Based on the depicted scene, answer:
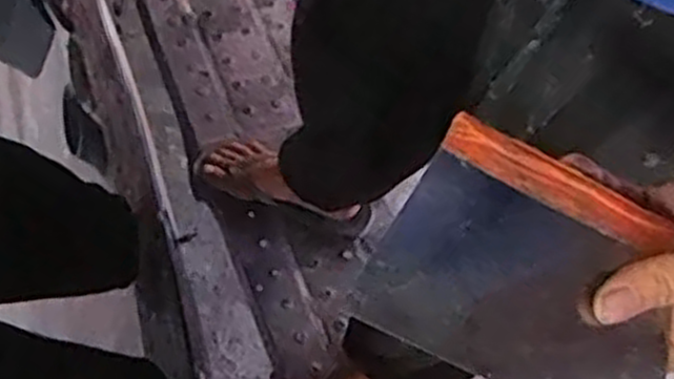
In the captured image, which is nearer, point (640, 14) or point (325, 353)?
point (640, 14)

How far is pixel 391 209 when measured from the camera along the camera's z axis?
122.3cm

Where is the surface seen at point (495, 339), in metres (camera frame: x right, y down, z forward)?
(0.065, 0.062, 0.348)

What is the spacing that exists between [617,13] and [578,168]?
6.30 inches

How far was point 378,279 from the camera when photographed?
0.33 metres

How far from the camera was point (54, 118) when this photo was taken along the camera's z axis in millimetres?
1046

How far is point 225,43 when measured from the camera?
1383 mm

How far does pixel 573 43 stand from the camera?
0.52 metres

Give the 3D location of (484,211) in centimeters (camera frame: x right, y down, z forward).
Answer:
(6.2, 1.0, 36.1)

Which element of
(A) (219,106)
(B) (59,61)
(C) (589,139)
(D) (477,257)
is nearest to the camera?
(D) (477,257)

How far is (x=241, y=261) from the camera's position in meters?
1.16

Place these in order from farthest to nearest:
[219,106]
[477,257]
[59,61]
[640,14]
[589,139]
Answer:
[219,106]
[59,61]
[589,139]
[640,14]
[477,257]

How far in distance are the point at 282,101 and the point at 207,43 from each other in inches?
6.31

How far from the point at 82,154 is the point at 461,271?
2.653ft

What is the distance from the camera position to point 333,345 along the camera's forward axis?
3.788 ft

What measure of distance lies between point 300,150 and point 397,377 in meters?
0.33

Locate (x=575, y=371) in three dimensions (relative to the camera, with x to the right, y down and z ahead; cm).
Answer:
(10.0, 7.6, 35.7)

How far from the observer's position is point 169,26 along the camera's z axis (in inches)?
54.58

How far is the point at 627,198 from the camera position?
0.38 metres

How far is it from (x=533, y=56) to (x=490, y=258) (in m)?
0.23

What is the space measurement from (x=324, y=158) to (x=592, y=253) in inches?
30.10

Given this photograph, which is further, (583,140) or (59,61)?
(59,61)

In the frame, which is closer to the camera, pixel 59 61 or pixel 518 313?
pixel 518 313
